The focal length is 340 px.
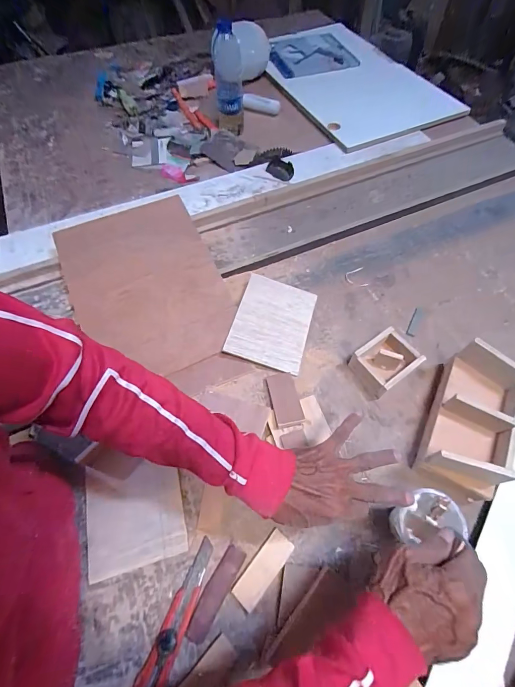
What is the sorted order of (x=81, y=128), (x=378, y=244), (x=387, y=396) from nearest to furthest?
(x=387, y=396) < (x=378, y=244) < (x=81, y=128)

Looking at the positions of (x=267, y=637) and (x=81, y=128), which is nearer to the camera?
(x=267, y=637)

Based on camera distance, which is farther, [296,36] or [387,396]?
[296,36]

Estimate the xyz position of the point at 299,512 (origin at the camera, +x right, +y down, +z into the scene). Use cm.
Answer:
(4.3, 16.8, 35.0)

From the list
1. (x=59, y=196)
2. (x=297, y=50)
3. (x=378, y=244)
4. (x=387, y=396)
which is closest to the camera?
(x=387, y=396)

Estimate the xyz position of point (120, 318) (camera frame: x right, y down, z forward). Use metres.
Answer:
(-0.231, -0.044, 0.586)

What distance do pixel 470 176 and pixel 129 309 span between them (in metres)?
0.790

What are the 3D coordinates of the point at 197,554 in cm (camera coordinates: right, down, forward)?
(-7.6, 27.0, 45.8)

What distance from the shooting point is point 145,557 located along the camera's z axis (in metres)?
0.454

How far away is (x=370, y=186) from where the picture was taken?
741 mm

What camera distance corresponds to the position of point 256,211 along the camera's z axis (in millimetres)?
718

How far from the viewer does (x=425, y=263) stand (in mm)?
656

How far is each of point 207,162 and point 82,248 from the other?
39.3cm

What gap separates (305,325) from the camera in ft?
1.965

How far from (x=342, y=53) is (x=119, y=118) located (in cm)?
69.5

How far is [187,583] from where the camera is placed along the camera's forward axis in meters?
0.437

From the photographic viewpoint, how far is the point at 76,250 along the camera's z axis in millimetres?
626

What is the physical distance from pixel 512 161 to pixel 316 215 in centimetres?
50.4

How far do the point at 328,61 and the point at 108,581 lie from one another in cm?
134.6

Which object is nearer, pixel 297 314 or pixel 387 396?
pixel 387 396

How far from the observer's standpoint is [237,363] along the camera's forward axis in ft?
1.862

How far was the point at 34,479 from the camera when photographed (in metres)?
0.413

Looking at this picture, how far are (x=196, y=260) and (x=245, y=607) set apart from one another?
52.2cm
